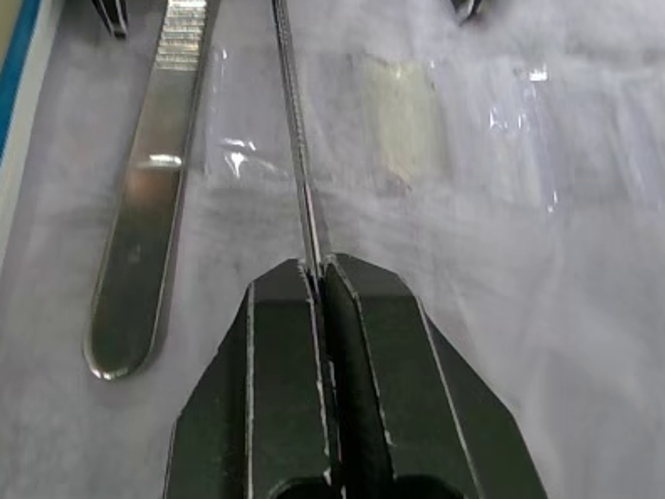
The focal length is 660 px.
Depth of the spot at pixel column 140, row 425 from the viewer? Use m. That's 0.103 m.
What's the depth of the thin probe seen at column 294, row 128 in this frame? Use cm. Around 13.4 cm.
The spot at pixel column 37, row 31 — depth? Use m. The depth is 0.132 m.
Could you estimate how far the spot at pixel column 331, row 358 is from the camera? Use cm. Close to 8.6 cm.
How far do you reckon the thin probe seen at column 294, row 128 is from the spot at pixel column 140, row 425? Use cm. Roughly 6.5 cm in a straight line.
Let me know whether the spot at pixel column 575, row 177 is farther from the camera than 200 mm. no
